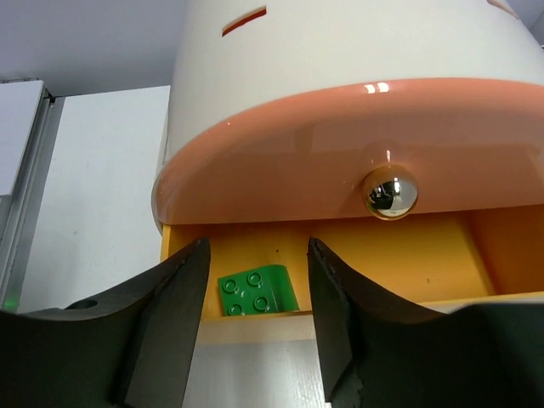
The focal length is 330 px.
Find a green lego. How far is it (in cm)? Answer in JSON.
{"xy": [257, 291], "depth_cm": 21.8}
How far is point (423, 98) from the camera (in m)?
0.111
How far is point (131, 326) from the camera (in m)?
0.066
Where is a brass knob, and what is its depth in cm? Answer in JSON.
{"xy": [389, 187], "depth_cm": 13.5}
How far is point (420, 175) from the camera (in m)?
0.144
